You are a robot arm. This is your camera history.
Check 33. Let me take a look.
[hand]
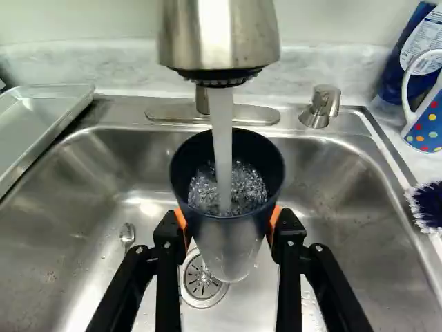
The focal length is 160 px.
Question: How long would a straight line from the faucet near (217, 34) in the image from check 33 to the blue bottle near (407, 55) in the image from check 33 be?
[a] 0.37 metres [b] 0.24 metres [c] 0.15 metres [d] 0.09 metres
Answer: a

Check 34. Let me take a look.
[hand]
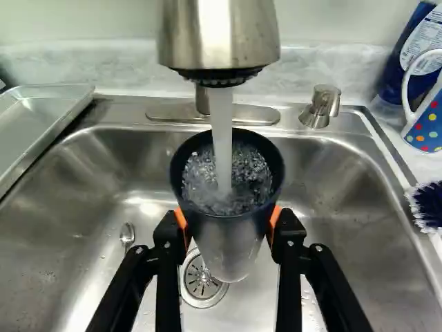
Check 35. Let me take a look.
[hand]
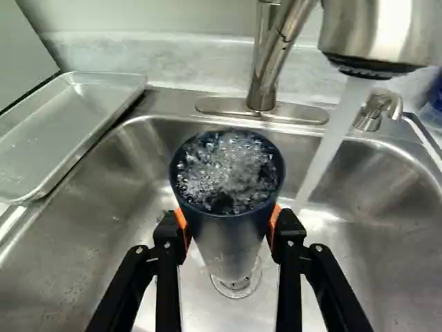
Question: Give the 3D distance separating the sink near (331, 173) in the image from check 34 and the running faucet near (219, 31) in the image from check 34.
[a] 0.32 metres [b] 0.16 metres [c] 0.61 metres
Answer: a

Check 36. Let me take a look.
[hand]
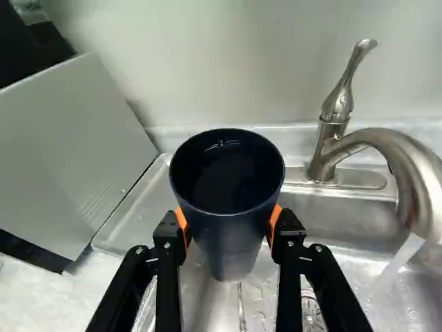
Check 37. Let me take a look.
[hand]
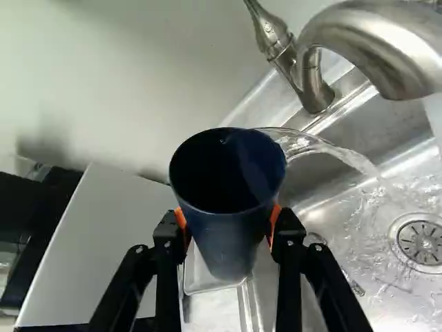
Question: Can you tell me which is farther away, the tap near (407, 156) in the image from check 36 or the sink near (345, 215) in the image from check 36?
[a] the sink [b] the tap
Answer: a

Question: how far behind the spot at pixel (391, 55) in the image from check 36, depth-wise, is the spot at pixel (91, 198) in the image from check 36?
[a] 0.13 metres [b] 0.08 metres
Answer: b

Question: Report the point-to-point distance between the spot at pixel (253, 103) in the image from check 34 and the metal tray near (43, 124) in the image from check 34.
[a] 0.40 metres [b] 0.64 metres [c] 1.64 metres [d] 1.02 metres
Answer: a

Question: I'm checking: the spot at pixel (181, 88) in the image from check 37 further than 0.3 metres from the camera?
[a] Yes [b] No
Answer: a

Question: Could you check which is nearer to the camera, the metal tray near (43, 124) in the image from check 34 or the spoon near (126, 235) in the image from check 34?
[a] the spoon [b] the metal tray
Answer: b

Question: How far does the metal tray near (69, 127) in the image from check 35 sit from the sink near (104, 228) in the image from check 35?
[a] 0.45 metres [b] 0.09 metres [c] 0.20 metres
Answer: c

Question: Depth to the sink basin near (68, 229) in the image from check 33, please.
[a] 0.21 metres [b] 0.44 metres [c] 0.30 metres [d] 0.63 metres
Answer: c

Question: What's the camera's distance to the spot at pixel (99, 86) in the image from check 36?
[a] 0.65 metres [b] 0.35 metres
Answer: b

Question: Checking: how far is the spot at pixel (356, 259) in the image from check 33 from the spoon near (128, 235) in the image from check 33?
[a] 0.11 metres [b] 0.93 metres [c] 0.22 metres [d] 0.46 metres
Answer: d

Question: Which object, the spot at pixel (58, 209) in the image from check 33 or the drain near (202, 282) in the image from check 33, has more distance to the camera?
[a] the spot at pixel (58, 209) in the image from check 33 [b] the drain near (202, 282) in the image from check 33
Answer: b

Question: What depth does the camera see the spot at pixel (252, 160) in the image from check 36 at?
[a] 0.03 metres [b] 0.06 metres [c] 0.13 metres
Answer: c

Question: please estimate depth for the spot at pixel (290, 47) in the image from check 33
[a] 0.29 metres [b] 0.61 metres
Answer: a

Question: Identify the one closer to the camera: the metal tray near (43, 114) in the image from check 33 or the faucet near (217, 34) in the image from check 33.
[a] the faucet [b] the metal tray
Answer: a

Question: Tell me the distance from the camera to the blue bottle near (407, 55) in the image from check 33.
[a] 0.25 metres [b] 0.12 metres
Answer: a

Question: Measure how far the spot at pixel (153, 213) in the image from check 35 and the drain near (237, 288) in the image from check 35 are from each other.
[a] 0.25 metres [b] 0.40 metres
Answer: a

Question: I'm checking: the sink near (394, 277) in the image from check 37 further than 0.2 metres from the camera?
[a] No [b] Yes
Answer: b

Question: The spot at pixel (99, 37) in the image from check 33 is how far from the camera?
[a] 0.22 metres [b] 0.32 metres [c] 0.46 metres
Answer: b

